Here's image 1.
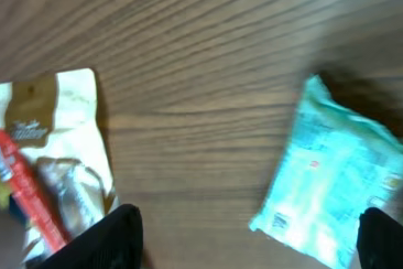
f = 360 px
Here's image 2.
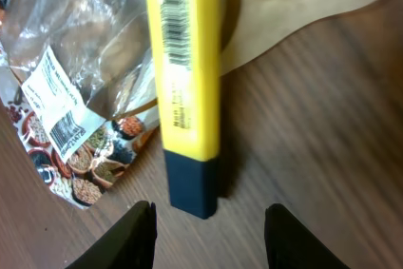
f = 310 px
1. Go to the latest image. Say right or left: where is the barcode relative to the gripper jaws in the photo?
Left
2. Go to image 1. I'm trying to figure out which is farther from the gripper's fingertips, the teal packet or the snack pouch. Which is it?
The snack pouch
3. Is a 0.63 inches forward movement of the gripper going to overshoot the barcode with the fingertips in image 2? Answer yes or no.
No
